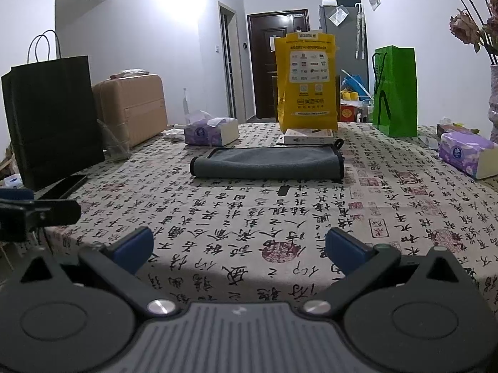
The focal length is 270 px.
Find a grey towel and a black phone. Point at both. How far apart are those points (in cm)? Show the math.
Grey towel: pixel (298, 162), depth ≈ 47.5 cm
Black phone: pixel (70, 184), depth ≈ 52.9 cm
Gap across the image ≈ 50.6 cm
Depth gap = 52.9 - 47.5 = 5.4 cm
Straight-line distance = √(gap across the image² + depth gap²) = √(50.6² + 5.4²) = 50.9 cm
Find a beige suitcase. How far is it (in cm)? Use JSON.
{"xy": [133, 102], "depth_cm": 79.6}
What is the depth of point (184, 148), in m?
0.77
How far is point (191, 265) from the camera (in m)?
0.28
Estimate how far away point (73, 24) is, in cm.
322.1
